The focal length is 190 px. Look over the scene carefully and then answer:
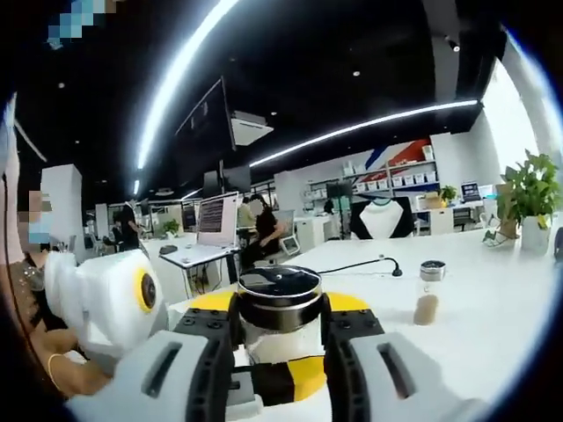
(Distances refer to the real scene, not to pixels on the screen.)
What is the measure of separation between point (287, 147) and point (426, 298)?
15.221 ft

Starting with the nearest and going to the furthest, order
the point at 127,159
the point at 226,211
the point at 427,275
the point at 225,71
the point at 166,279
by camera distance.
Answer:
the point at 427,275
the point at 226,211
the point at 166,279
the point at 225,71
the point at 127,159

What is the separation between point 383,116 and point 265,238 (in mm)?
3199

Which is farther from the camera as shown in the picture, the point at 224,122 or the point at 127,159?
the point at 127,159

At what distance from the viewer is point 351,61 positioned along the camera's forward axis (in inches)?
67.09

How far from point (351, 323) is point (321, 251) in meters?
0.980

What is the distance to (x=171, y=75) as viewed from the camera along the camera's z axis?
4.507ft

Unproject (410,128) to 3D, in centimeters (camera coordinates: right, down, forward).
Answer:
(352.5, -219.2, 370.5)

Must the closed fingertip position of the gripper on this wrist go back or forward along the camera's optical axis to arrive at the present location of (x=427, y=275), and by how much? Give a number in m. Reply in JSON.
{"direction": "forward", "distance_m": 0.108}

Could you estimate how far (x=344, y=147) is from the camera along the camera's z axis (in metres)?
5.061

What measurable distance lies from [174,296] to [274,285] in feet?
7.074

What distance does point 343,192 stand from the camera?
3.755m

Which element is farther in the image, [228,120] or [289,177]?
[289,177]

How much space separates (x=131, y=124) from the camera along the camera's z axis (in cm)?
216.3

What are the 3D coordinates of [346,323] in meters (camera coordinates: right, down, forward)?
(0.030, 0.051, 0.068)

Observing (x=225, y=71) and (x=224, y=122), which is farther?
(x=225, y=71)

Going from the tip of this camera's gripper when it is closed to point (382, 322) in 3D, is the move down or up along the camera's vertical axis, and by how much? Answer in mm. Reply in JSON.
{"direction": "down", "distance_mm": 177}

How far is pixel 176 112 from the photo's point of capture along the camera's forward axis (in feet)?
7.786

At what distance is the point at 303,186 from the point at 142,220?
4659mm

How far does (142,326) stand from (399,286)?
56.9 centimetres

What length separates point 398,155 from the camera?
4160mm

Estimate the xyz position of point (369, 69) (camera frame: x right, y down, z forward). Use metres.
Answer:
(1.266, -1.992, 1.812)

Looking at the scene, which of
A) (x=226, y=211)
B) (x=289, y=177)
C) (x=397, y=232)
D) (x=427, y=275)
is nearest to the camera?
(x=427, y=275)

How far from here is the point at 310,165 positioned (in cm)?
583.1

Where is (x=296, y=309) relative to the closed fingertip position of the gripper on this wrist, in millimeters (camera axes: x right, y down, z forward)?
(-2, -2, -38)

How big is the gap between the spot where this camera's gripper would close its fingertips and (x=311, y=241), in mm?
3483

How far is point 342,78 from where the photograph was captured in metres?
2.110
